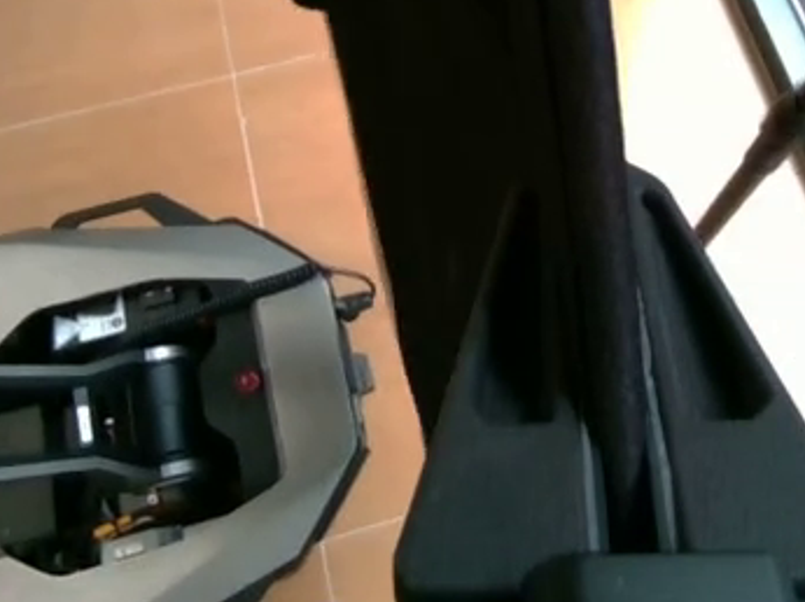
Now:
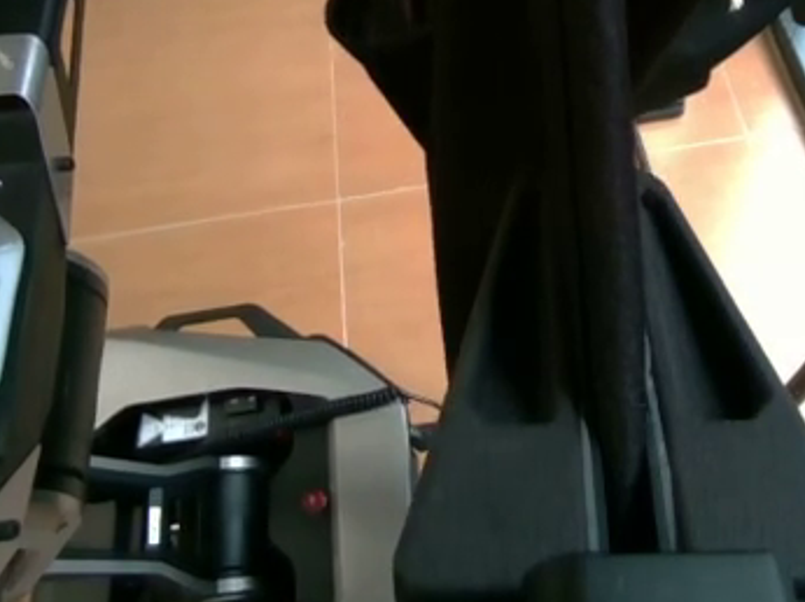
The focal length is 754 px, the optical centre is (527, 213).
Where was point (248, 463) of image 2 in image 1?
[174, 352]
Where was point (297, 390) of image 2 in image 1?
[214, 276]
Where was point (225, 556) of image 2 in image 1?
[163, 443]
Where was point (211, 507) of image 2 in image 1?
[141, 399]
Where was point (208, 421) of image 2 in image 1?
[125, 316]
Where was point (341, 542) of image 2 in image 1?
[279, 416]
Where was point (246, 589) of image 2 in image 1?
[190, 471]
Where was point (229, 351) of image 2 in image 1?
[136, 243]
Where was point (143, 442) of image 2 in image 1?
[59, 344]
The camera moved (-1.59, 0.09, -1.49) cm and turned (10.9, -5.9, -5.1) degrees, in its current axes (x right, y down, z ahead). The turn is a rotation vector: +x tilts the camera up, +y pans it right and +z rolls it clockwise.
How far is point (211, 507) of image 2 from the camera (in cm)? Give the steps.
Match in image 1: (141, 399)
Lens distortion: small
Without the rotation = (141, 399) rotated by (-10.9, 5.9, 5.1) degrees = (193, 514)
Shift in x = 193 - 211 = -18 px
Pixels from centre = 193 - 527 = -334 px
Depth = (focal length * move right - pixels from centre * move ahead) / shift = (754 * (-1.59) - (-334) * (-1.49)) / (-18) = (-1198.86 - 497.66) / (-18) = -1696.52 / (-18) = 94.3 cm
